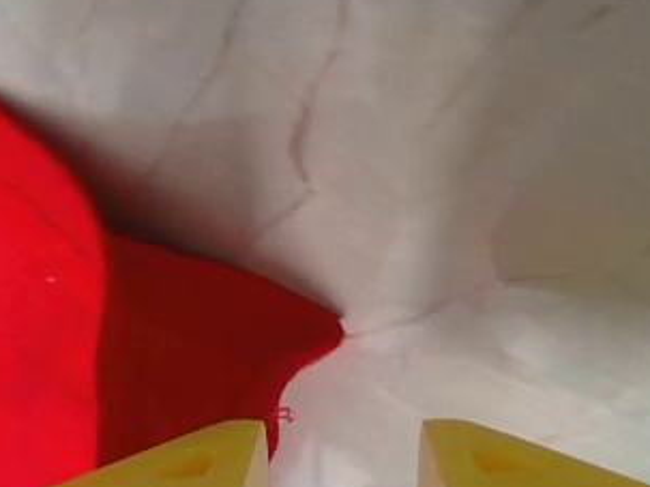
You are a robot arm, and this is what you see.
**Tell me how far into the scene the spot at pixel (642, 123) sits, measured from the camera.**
7.0 centimeters

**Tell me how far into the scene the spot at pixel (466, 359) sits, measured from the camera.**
10.5 centimeters

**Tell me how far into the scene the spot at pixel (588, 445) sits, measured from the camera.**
10.8 centimeters

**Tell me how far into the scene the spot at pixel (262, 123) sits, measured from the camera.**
8.9 centimeters

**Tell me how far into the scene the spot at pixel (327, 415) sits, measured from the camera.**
12.9 centimeters

